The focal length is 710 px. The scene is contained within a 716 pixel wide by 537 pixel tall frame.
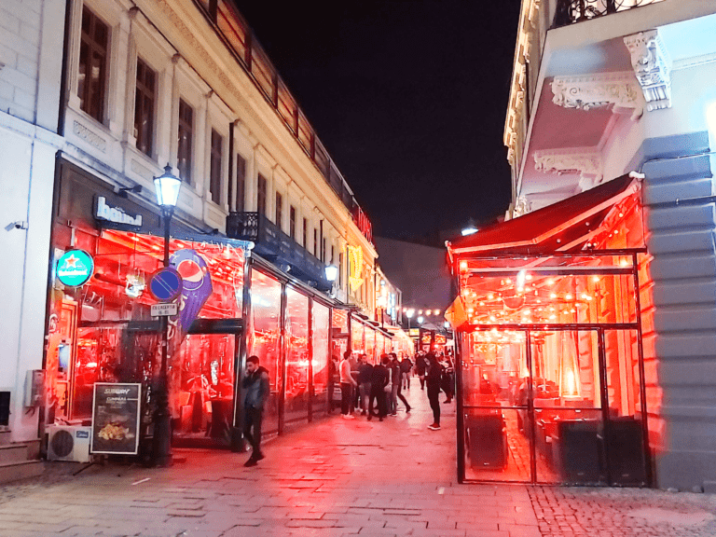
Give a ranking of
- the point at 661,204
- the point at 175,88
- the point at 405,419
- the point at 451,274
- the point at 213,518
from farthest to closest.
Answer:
the point at 405,419
the point at 175,88
the point at 451,274
the point at 661,204
the point at 213,518

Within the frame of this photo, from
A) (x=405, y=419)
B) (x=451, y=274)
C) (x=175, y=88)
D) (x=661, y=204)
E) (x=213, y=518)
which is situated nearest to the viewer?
(x=213, y=518)

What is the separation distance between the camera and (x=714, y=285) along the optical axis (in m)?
9.38

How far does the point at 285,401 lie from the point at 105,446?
6.23 m

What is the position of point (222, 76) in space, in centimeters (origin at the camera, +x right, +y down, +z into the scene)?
(-381, -538, 1972)

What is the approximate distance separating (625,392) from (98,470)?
27.4 ft

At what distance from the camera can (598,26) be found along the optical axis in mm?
9700

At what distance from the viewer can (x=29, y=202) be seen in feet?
36.8

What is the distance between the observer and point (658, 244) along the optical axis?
383 inches

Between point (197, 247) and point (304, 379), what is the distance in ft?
20.2

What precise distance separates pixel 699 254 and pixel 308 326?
11.6m

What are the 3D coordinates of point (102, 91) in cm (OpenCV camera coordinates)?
(-510, -352, 1392)

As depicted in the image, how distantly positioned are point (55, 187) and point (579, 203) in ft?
27.8

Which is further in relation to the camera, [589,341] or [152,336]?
[152,336]

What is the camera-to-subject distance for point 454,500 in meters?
8.64

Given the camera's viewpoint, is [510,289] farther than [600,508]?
Yes

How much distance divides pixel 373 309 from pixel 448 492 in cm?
3674

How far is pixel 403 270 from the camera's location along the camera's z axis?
67764 mm

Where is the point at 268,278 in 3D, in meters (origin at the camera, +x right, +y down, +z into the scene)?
(-2.01, 0.22, 15.71)

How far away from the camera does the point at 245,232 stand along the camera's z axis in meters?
18.4

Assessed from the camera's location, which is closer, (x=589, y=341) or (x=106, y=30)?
(x=589, y=341)

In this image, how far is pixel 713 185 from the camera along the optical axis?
966cm

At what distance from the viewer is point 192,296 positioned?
13.1m
